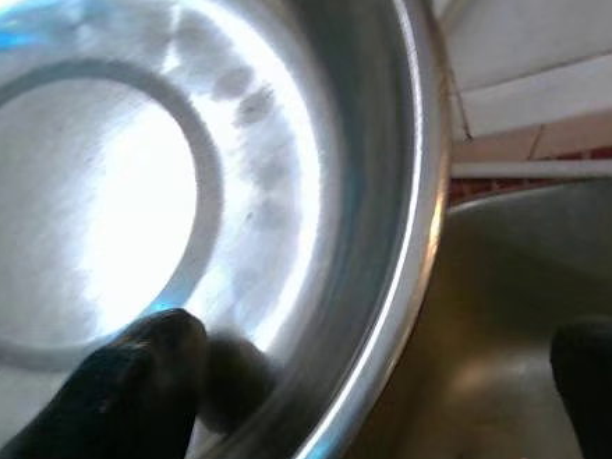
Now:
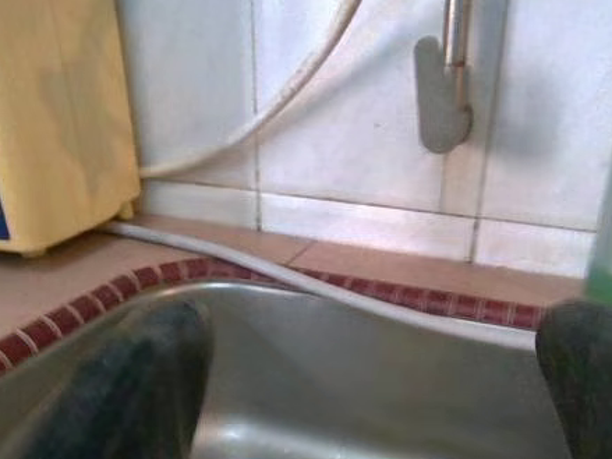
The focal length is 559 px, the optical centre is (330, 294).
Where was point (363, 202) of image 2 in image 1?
[596, 54]
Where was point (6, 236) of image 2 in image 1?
hidden
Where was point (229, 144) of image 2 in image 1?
hidden
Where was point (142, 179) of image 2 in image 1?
hidden
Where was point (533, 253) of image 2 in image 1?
out of view
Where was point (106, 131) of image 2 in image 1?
hidden
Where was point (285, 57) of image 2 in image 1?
out of view
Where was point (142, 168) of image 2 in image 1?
hidden
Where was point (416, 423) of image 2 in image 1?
out of view
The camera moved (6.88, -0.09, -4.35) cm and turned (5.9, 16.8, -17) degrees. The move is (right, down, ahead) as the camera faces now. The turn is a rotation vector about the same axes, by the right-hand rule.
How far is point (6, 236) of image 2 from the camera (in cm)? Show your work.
In image 1: hidden, so can't triangulate
Estimated depth ~ 38.9 cm
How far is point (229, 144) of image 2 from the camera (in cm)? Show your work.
In image 1: hidden, so can't triangulate
Estimated depth ~ 47.2 cm
